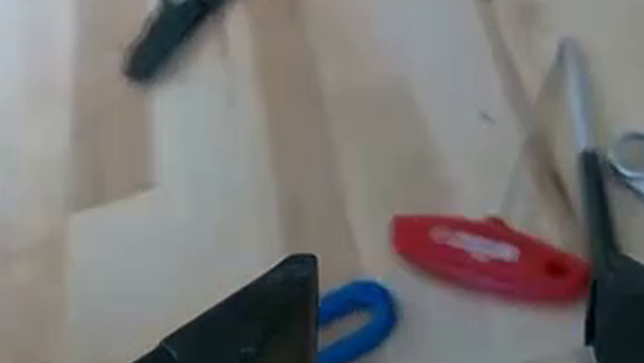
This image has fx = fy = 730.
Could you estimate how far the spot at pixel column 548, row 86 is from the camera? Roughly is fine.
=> 0.30 m
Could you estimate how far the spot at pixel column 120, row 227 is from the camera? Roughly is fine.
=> 0.34 m
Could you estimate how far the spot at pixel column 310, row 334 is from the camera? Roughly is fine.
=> 0.10 m
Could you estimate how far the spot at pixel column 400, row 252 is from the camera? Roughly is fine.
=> 0.28 m
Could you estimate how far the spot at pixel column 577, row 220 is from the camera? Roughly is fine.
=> 0.27 m
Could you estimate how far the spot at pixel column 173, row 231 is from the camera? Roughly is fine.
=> 0.33 m
